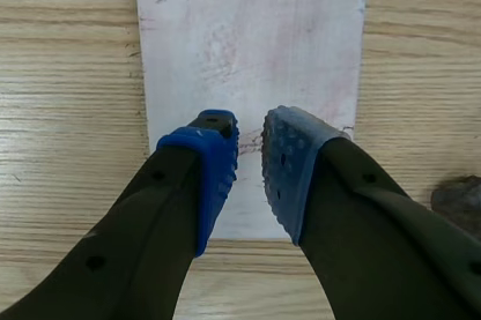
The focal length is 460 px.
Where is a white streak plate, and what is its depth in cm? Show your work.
Pixel: (251, 15)
Edges: (145, 70), (359, 70)
Size in the image = 359 − 145 = 214 px
Physical size ≈ 5.6 cm
Distance = focal length × physical size / size in the image = 460 × 5.6 / 214 = 12.0 cm
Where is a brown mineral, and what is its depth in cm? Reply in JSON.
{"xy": [476, 208], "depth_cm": 13.7}
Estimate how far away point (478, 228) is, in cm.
13.7
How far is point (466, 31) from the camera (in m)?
0.13
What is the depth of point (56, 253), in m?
0.17
